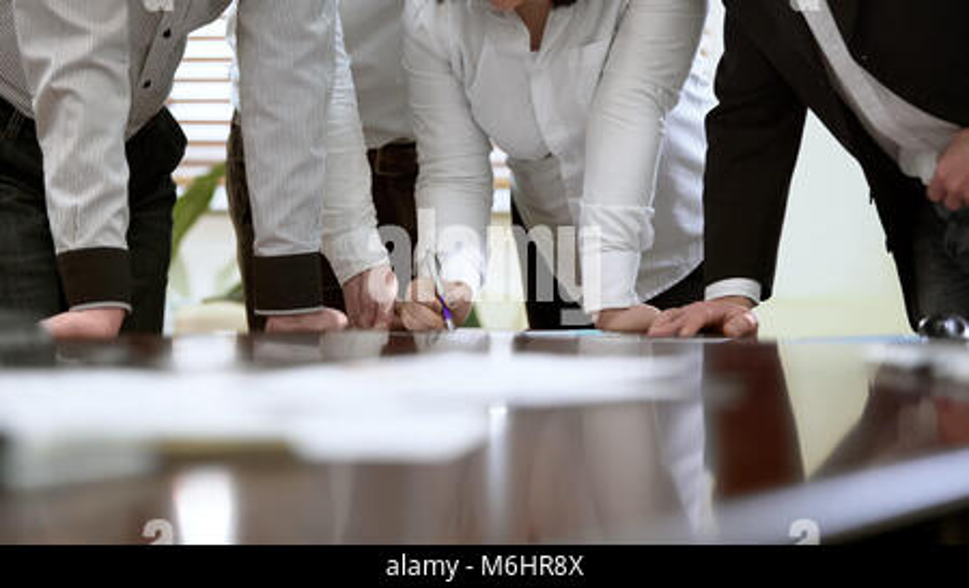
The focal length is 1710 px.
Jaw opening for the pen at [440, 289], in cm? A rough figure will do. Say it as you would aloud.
One centimetre
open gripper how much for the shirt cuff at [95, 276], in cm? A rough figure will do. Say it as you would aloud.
Ten centimetres
